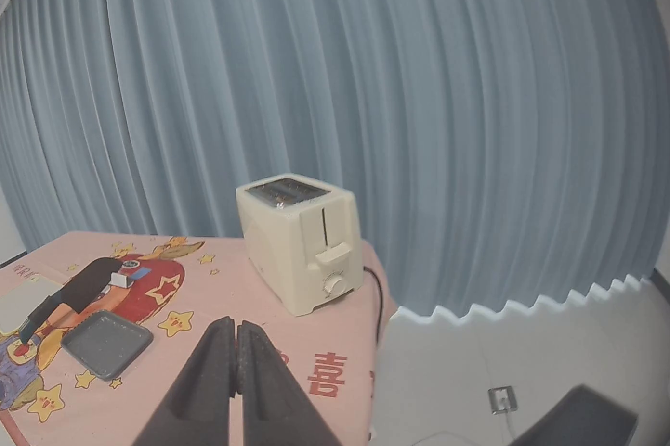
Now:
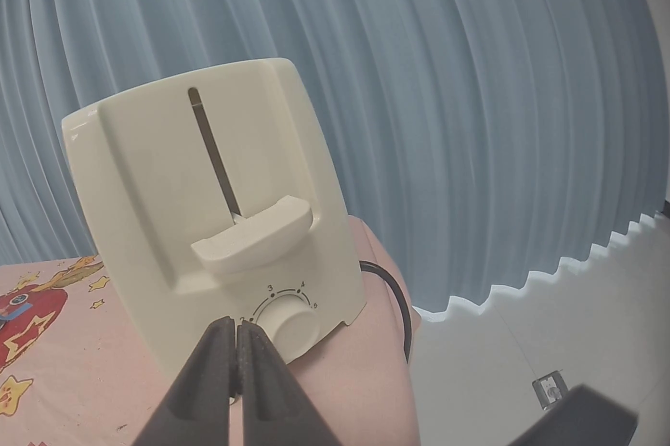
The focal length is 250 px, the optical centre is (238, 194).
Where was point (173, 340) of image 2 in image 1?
[299, 285]
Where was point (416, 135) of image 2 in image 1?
[428, 176]
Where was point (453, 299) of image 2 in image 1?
[438, 308]
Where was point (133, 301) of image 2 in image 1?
[291, 271]
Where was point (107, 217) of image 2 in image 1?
[292, 245]
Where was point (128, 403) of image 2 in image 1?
[261, 316]
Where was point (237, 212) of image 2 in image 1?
[327, 246]
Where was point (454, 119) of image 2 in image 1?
[461, 168]
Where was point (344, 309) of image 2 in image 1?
[354, 283]
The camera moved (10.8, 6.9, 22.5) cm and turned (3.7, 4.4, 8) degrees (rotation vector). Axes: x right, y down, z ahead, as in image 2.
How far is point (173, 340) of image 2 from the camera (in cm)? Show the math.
Same point in image 1: (299, 285)
Lens distortion: too large to triangulate
Depth: about 10.3 cm
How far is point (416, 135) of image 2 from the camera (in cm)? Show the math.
Same point in image 1: (428, 176)
Lens distortion: too large to triangulate
Depth: about 66.0 cm
